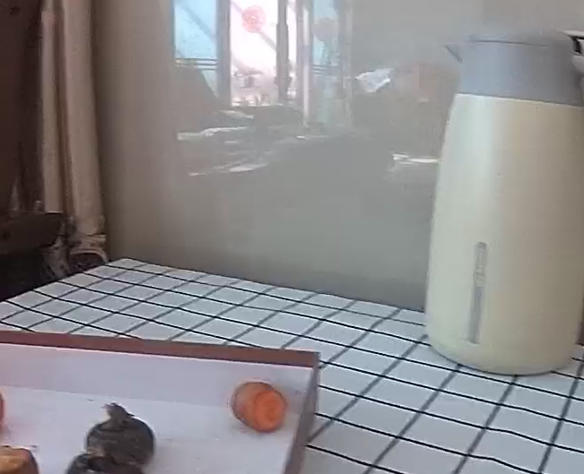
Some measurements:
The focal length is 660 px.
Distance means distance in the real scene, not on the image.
Query: Estimate the distance that separates the spot at (219, 81) and the spot at (578, 114).
Result: 43 centimetres.
Query: which is deeper the spot at (328, 355) or the spot at (64, 47)
Result: The spot at (64, 47).
Query: Distance of the spot at (328, 355) relative to the spot at (397, 340)?
Result: 7 centimetres.
Query: Depth reading at the spot at (460, 327)?
Result: 51 centimetres.
Query: How far is the spot at (578, 114) from me, looking through this camera?
Result: 47 centimetres.
Query: Please tell me the depth of the spot at (94, 1) as seen from the camera.
Result: 85 centimetres.
